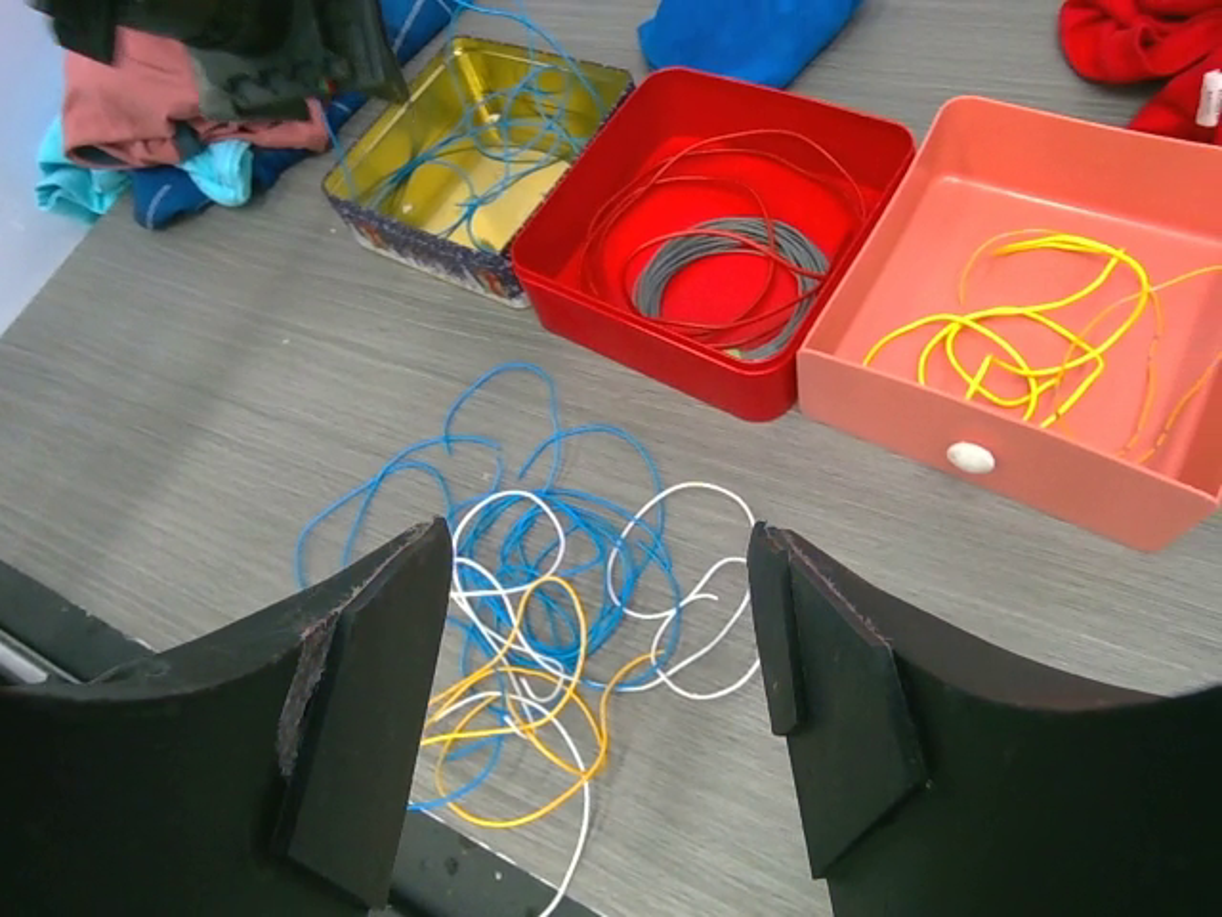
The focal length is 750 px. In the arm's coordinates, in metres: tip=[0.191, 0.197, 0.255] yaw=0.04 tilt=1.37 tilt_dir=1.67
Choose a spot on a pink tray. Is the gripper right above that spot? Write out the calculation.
Pink tray: at (999, 167)
Going straight down, the gripper lands at: (726, 725)
Error right in the image ~ 0.184 m
Error up in the image ~ 0.309 m
Image right, in the arm's axes = (cos(yaw), sin(yaw)) = (cos(0.04), sin(0.04)) = (0.999, 0.040)
Image up, in the arm's axes = (-sin(yaw), cos(yaw)) = (-0.040, 0.999)
Move = error right * image right + error up * image up = 0.184 * (0.999, 0.040) + 0.309 * (-0.040, 0.999) = (0.171, 0.316) m
Goal = tip + move = (0.191, 0.197) + (0.171, 0.316) = (0.362, 0.513) m
Distance to move = sqrt(0.171**2 + 0.316**2) = 0.359 m
Lined up (within 0.02 m)? 0.359 >= 0.02, so no
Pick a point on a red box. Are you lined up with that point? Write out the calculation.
Red box: at (680, 109)
Going straight down, the gripper lands at: (726, 725)
Error right in the image ~ -0.003 m
Error up in the image ~ 0.392 m
Image right, in the arm's axes = (cos(yaw), sin(yaw)) = (cos(0.04), sin(0.04)) = (0.999, 0.040)
Image up, in the arm's axes = (-sin(yaw), cos(yaw)) = (-0.040, 0.999)
Move = error right * image right + error up * image up = -0.003 * (0.999, 0.040) + 0.392 * (-0.040, 0.999) = (-0.019, 0.391) m
Goal = tip + move = (0.191, 0.197) + (-0.019, 0.391) = (0.172, 0.588) m
Distance to move = sqrt((-0.019)**2 + 0.391**2) = 0.391 m
Lined up (within 0.02 m)? 0.391 >= 0.02, so no
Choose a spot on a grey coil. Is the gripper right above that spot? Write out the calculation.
Grey coil: at (680, 253)
Going straight down, the gripper lands at: (726, 725)
Error right in the image ~ -0.011 m
Error up in the image ~ 0.285 m
Image right, in the arm's axes = (cos(yaw), sin(yaw)) = (cos(0.04), sin(0.04)) = (0.999, 0.040)
Image up, in the arm's axes = (-sin(yaw), cos(yaw)) = (-0.040, 0.999)
Move = error right * image right + error up * image up = -0.011 * (0.999, 0.040) + 0.285 * (-0.040, 0.999) = (-0.022, 0.284) m
Goal = tip + move = (0.191, 0.197) + (-0.022, 0.284) = (0.169, 0.481) m
Distance to move = sqrt((-0.022)**2 + 0.284**2) = 0.285 m
Lined up (within 0.02 m)? 0.285 >= 0.02, so no
